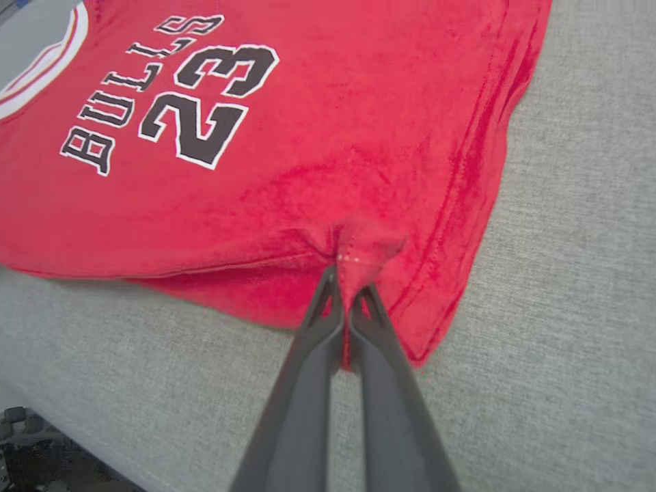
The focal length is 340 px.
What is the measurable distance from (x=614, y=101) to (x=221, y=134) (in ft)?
0.69

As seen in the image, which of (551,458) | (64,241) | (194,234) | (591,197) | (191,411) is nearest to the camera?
(551,458)

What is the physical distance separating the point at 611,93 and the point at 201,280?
225 mm

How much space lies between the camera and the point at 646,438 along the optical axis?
0.11m

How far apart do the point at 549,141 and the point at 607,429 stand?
122 mm

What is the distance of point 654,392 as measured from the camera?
11.3 centimetres

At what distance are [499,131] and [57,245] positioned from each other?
0.870ft

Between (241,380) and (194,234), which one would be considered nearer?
(241,380)

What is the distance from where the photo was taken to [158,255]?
186mm

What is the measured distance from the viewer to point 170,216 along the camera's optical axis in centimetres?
19.3

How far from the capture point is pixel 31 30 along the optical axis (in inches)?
14.56

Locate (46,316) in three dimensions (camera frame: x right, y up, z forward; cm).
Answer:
(-17.5, -4.4, 20.6)

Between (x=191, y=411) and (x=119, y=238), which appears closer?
(x=191, y=411)

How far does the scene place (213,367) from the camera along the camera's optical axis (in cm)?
16.3

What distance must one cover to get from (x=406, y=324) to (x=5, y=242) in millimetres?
269

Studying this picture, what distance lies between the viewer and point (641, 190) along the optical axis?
0.14 meters

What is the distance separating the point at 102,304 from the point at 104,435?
70 mm

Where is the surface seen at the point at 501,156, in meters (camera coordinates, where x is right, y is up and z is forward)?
(0.082, 0.042, 0.156)

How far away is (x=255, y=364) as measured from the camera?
15.7 centimetres

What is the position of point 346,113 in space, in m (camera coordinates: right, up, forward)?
(0.010, 0.073, 0.186)

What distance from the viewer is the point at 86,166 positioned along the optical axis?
232mm

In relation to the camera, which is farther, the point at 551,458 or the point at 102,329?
the point at 102,329

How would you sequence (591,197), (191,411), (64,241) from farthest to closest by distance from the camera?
(64,241) > (191,411) > (591,197)
